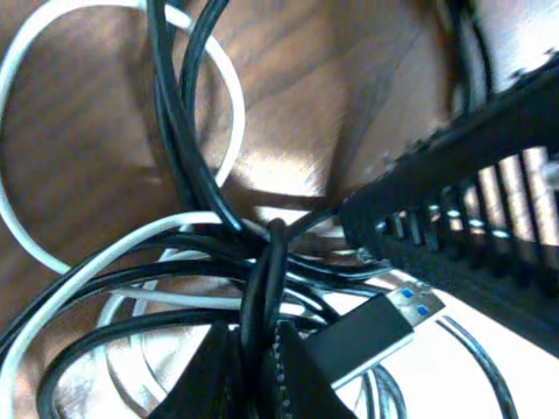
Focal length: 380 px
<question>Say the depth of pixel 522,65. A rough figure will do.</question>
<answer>~15 cm.</answer>
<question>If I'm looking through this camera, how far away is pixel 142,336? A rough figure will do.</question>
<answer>~11 cm.</answer>
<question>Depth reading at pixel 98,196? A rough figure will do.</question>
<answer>~11 cm.</answer>
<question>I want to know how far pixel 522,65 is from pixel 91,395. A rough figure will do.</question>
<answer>~19 cm.</answer>
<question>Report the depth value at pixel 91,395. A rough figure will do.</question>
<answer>~11 cm.</answer>
